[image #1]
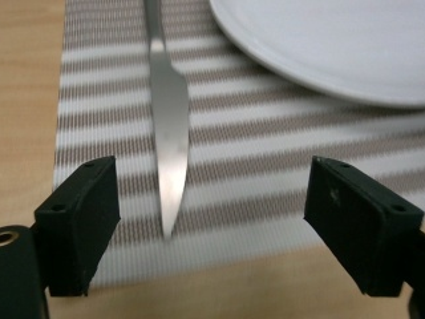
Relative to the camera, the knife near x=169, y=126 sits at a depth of 15.4 centimeters.
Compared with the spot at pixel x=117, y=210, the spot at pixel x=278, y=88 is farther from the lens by 7.6 centimeters.
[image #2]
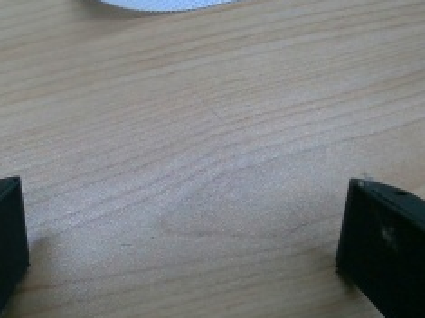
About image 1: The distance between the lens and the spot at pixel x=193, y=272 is 11.8 centimeters.
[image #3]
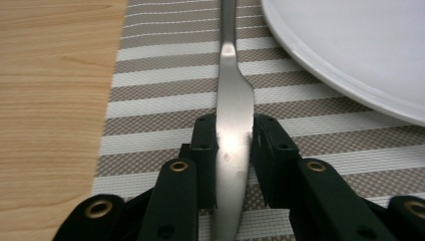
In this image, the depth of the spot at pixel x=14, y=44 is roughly 15.8 centimeters.
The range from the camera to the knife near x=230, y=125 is 10.0 centimeters.
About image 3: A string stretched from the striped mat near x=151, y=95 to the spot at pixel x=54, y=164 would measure 6.2 centimeters.
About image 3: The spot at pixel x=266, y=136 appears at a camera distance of 8.0 centimeters.
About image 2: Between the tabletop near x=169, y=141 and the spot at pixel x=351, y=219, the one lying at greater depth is the tabletop near x=169, y=141.
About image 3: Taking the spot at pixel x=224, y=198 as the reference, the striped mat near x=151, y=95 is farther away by 4.7 centimeters.
